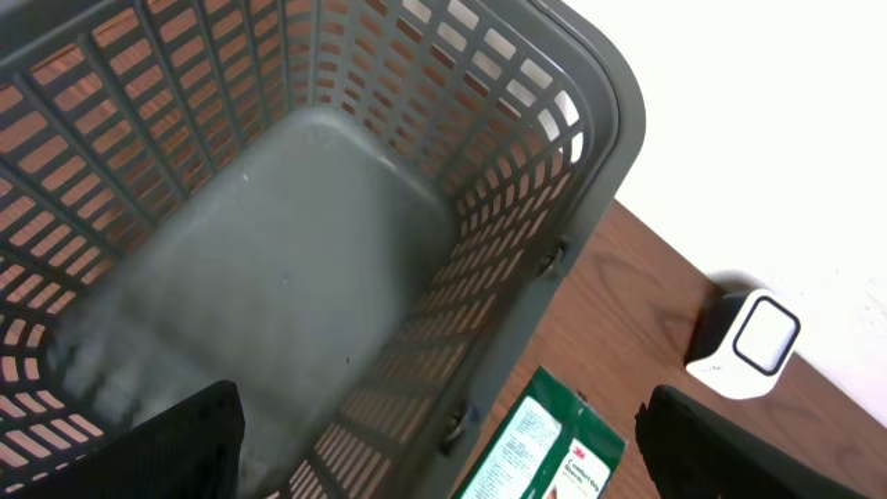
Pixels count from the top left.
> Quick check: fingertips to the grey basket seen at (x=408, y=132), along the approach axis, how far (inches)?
16.1 in
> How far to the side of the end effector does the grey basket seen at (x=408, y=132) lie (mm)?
left: 41 mm
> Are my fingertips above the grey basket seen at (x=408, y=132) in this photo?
no
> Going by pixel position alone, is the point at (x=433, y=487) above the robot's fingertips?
no
